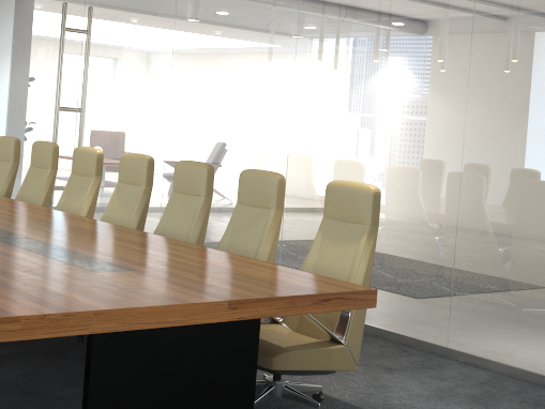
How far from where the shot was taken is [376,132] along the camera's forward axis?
8280 mm

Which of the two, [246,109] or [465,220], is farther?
[246,109]

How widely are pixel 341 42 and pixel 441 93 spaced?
1245mm

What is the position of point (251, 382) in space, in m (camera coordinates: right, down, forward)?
(-0.11, 0.90, 4.92)

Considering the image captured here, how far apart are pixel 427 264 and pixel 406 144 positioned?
102 cm

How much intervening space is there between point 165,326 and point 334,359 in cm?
178

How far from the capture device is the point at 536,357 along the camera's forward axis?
7165 millimetres

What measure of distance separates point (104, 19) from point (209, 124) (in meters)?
2.56

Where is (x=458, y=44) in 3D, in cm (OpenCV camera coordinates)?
(148, -128, 764)

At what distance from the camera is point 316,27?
28.9 ft

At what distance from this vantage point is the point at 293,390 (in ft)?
19.3

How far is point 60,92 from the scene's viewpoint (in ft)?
39.4

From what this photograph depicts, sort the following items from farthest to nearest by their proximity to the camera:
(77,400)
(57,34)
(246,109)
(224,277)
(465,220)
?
(57,34), (246,109), (465,220), (77,400), (224,277)

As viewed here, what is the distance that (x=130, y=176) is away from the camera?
312 inches

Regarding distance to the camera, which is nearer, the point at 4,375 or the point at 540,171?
the point at 4,375

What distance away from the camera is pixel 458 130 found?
7648 millimetres

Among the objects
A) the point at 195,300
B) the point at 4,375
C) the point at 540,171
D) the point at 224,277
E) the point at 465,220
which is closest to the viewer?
the point at 195,300

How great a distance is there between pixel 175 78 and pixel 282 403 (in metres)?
5.23

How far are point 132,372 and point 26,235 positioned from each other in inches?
80.1

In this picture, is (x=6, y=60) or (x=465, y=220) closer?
(x=465, y=220)

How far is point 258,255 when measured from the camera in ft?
21.5

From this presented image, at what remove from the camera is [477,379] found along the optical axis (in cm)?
715

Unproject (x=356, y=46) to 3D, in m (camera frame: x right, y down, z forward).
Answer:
(0.74, -1.41, 8.45)
